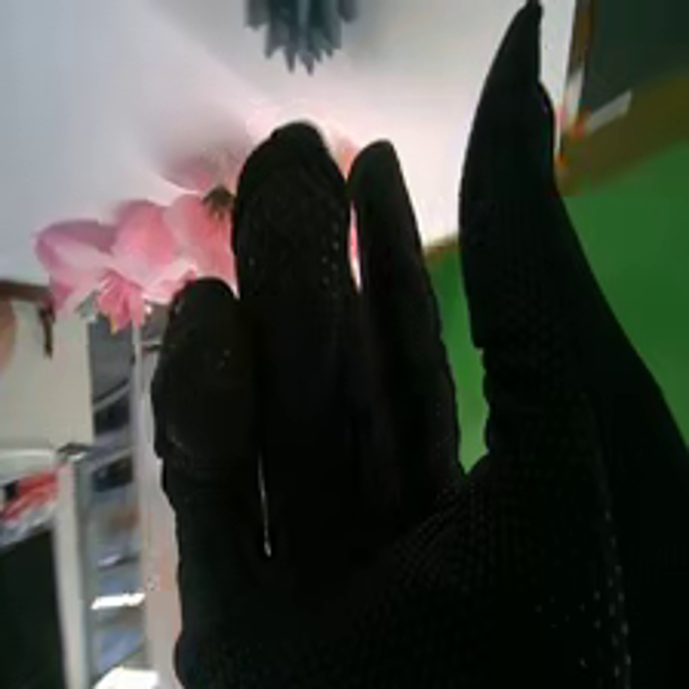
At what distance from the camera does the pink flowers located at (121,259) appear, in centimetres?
18.9 centimetres
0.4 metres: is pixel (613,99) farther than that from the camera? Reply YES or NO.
NO
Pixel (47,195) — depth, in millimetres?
160 millimetres
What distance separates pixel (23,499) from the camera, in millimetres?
1657 millimetres
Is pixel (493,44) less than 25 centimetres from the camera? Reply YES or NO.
YES
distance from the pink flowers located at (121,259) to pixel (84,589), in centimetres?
466.0 centimetres
